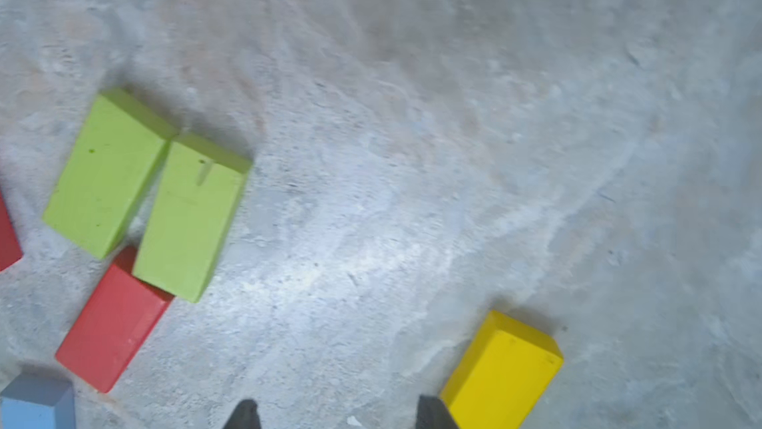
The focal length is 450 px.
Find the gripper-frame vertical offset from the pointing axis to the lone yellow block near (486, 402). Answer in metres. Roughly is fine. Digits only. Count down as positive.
0.08
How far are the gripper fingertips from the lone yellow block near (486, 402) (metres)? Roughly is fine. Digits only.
0.12
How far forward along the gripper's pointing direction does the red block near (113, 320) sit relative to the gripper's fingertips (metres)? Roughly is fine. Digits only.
0.08
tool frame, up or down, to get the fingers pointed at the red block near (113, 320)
down
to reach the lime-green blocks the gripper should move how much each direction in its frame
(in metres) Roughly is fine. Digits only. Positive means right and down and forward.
[-0.09, 0.00, 0.09]
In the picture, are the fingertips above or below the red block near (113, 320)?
below
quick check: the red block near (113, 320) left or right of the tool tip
left
